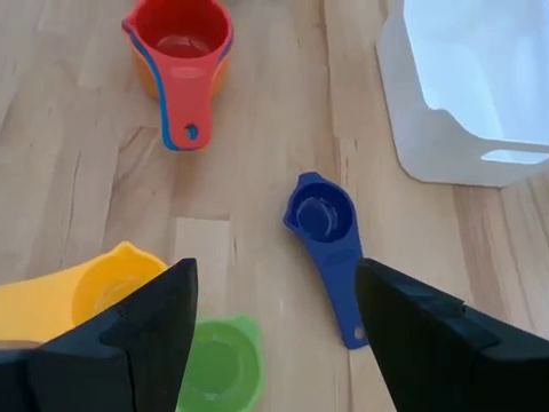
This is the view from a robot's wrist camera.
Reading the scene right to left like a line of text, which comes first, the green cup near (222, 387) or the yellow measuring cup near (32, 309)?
the green cup
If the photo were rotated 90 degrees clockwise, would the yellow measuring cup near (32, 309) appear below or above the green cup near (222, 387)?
above
